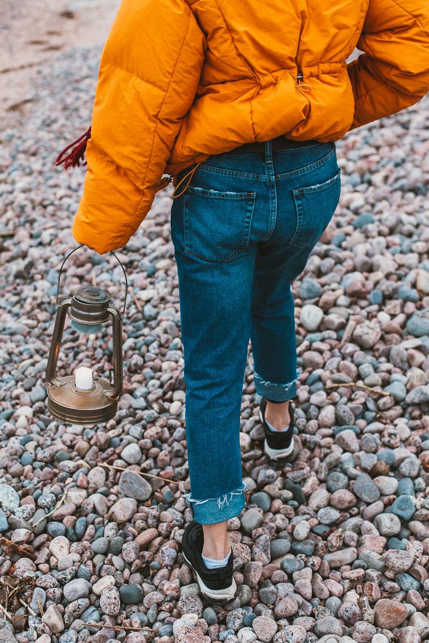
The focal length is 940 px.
Looking at the picture, what's the actual width of the metal lantern at <82, 383> (meters)? Reply in plain English. Answer: I'd put it at 0.17 metres.
How wide should I open the fingers to get around the black sneaker at <205, 577> (meters)? Reply in plain English. Answer: Maybe 0.09 metres.
How long is the blue denim jeans at <243, 295> please (meters)? Reply in plain English. Answer: 0.81 metres, roughly.
